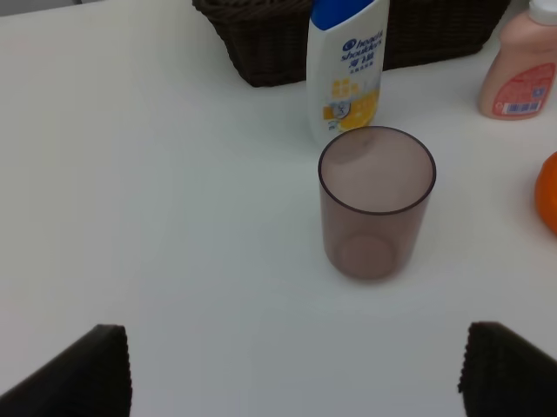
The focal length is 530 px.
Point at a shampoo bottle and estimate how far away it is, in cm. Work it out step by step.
Pixel: (348, 65)
Edge pixels: (306, 68), (380, 75)
Apparent span = sqrt((380 - 306)^2 + (75 - 68)^2) = 74 px
Real span: about 5.5 cm
Depth = focal length * real span / apparent span = 530 * 5.5 / 74 = 39.4 cm
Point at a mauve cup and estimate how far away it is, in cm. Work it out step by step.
Pixel: (377, 204)
Edge pixels: (344, 273), (390, 128)
Apparent span = sqrt((390 - 344)^2 + (273 - 128)^2) = 152 px
Real span: about 10.9 cm
Depth = focal length * real span / apparent span = 530 * 10.9 / 152 = 38.0 cm
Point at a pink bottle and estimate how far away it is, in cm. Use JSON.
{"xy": [520, 70], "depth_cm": 43.3}
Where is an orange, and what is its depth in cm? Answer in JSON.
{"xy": [548, 192], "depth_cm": 38.7}
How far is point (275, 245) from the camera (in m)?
0.411
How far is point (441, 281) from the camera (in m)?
0.387
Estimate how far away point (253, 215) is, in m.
0.428
